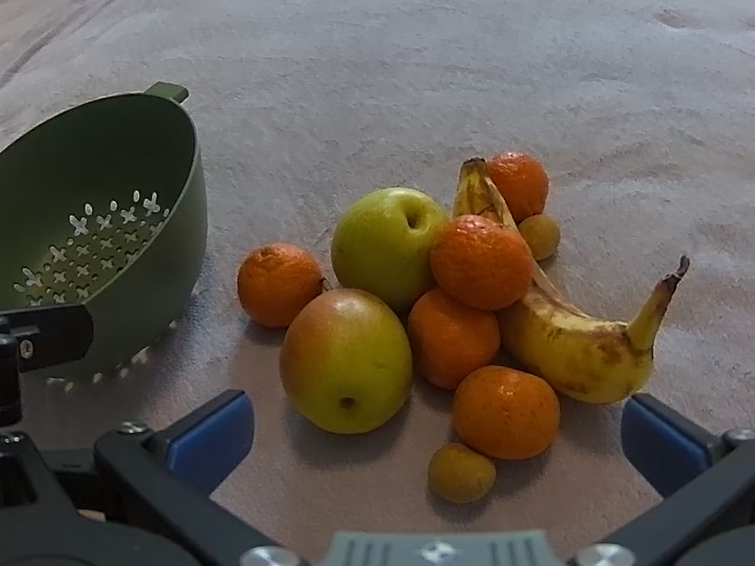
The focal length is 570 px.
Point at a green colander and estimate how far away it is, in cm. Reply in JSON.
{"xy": [89, 213], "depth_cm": 36.5}
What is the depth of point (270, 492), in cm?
24.3
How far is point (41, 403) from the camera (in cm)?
27.5
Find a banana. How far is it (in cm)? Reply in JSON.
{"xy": [598, 361], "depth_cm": 23.2}
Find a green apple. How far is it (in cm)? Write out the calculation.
Location: (343, 361)
Edge pixels: (346, 289), (346, 433)
Apparent size = 433 - 289 = 144 px
Actual size: about 6.4 cm
Depth = focal length * actual size / apparent size = 570 * 6.4 / 144 = 25.3 cm
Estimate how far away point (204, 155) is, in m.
0.407
